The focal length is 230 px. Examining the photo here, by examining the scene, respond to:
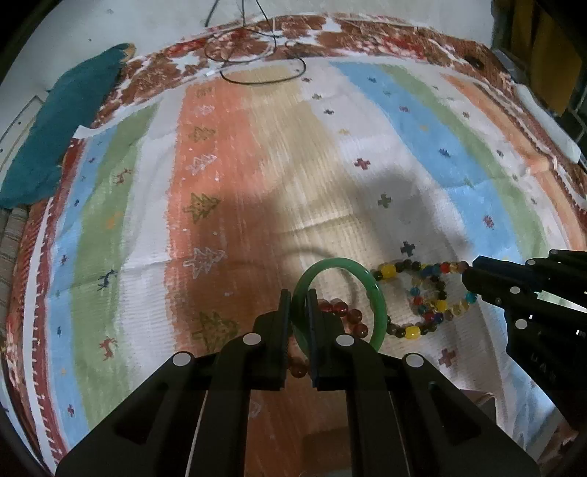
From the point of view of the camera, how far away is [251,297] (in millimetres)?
183

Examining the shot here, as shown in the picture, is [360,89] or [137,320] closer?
[137,320]

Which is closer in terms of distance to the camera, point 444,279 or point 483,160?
point 444,279

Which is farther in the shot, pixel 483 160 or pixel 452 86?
pixel 452 86

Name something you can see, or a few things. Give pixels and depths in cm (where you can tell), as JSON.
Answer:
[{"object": "teal cloth", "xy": [62, 124]}, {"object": "coloured beads", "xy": [432, 272], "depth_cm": 17.5}, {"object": "dark red bead bracelet", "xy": [348, 315]}, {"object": "striped cloth", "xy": [226, 176], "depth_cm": 24.1}, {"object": "green jade bangle", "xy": [378, 292]}, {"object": "thin black cord", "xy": [264, 82]}]

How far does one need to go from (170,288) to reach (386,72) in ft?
1.866

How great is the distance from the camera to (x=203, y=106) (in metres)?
0.310

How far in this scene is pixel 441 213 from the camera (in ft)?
0.697

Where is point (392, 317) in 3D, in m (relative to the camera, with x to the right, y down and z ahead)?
(0.081, 0.065, 0.174)

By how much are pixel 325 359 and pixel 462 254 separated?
20.8cm

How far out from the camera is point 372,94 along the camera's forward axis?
320 mm

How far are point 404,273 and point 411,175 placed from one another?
0.403 ft

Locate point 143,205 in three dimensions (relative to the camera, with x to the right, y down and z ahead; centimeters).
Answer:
(-18.8, -4.5, 22.7)

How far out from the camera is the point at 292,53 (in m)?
0.413

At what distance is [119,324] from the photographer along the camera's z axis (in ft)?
0.545

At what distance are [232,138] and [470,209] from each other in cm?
32.0

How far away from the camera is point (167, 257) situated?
197mm

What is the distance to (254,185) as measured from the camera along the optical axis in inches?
9.26
